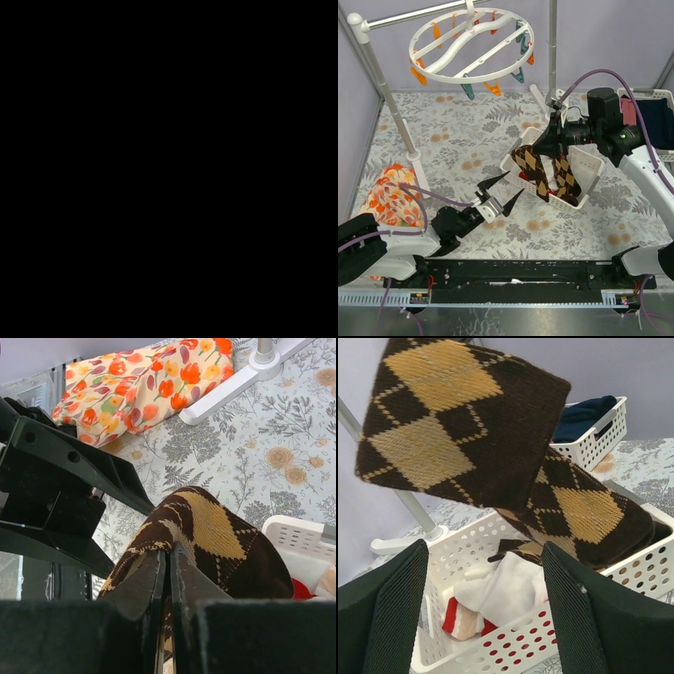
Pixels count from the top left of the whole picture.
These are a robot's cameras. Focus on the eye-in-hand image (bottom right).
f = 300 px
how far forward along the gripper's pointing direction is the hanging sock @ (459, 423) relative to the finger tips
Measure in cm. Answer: I'd say 4.3 cm.
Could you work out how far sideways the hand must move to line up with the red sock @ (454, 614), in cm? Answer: Estimate: 4.9 cm left.
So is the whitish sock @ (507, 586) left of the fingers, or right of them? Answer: My answer: right.
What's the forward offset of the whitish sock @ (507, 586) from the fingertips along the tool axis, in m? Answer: 0.086 m ahead.
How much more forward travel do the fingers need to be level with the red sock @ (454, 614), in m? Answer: 0.074 m along the approach axis.
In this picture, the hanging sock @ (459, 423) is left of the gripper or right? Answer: For the hanging sock @ (459, 423), it's left.
